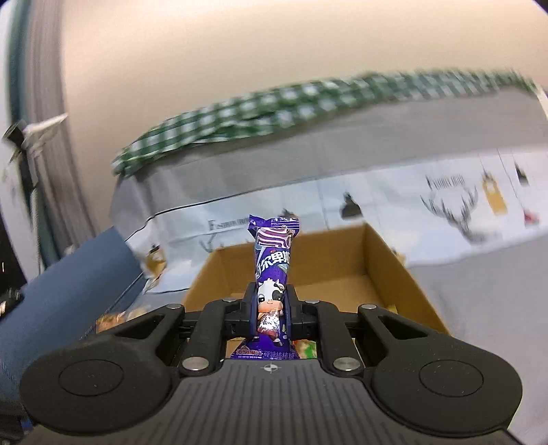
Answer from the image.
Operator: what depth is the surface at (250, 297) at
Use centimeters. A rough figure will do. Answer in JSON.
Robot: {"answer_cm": 11}
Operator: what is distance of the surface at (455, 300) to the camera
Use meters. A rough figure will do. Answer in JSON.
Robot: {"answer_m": 0.35}
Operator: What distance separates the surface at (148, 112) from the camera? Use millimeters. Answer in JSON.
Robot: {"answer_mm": 825}
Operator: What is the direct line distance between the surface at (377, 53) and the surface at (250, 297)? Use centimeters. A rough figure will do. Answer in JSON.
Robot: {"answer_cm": 90}
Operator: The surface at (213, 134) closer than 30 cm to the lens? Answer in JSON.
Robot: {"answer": false}
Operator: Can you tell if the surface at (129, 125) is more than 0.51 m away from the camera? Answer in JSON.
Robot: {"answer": true}
